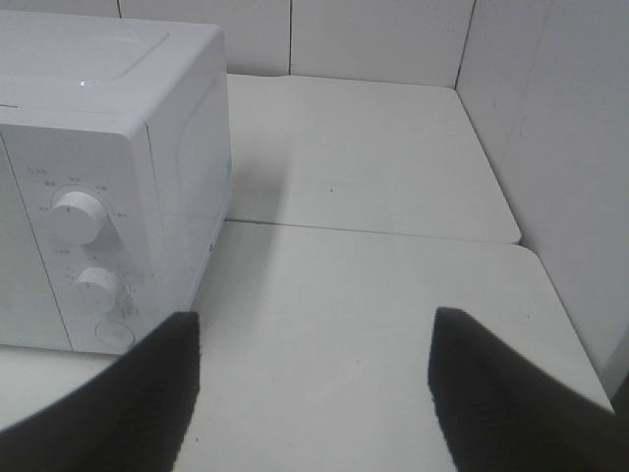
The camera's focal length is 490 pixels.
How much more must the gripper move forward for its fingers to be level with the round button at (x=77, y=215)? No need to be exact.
approximately 23 cm
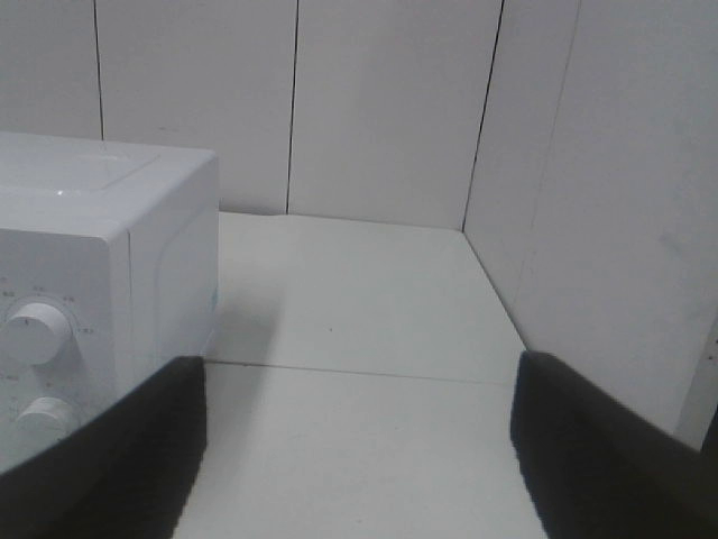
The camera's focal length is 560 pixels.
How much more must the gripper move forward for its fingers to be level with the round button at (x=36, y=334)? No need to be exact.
approximately 22 cm
